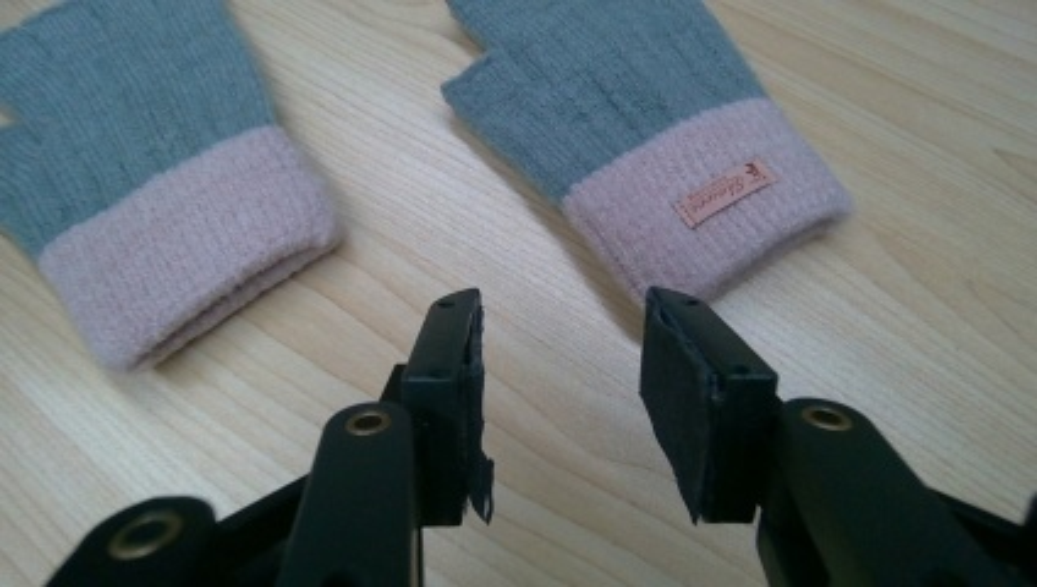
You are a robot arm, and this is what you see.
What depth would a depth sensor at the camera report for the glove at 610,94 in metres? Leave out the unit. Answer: 0.186
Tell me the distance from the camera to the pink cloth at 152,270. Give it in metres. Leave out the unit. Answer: 0.165
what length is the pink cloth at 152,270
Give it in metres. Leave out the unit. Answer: 0.083
